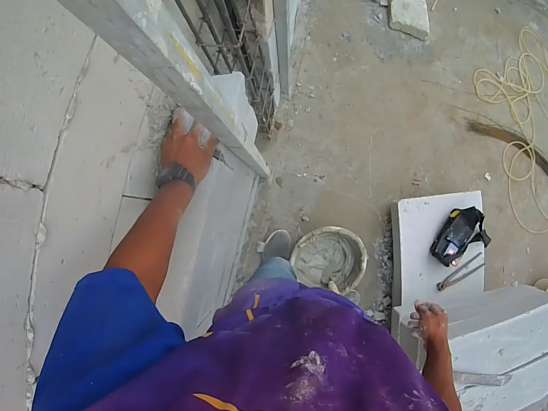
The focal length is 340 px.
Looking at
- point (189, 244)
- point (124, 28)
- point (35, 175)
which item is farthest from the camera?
point (189, 244)

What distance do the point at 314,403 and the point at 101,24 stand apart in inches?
12.43

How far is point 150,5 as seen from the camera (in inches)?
6.72

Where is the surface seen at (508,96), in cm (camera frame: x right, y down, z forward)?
(123.5, -52.7, 135.8)

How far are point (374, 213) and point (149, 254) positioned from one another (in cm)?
113.9

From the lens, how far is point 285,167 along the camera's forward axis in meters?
1.406

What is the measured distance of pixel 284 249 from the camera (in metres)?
1.357

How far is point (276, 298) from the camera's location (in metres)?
0.575

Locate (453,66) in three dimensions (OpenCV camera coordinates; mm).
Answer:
(924, -674, 1411)

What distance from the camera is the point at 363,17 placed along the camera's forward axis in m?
1.403

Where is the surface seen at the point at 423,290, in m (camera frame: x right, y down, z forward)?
(0.585, 0.341, 1.190)

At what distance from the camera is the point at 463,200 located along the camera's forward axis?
1147 mm

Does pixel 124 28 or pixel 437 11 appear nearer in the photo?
pixel 124 28

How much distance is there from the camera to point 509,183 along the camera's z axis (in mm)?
1359

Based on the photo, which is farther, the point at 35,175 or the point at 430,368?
the point at 430,368

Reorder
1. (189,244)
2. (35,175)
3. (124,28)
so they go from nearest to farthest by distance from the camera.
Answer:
(124,28) → (35,175) → (189,244)

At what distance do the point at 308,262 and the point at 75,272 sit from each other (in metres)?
0.964

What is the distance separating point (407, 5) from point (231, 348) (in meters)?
1.658

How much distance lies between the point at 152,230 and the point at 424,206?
41.49 inches

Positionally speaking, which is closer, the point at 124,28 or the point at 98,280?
the point at 124,28

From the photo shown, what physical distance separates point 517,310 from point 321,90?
1228 mm

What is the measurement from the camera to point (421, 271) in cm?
118.7

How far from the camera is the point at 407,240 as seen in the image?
46.68 inches
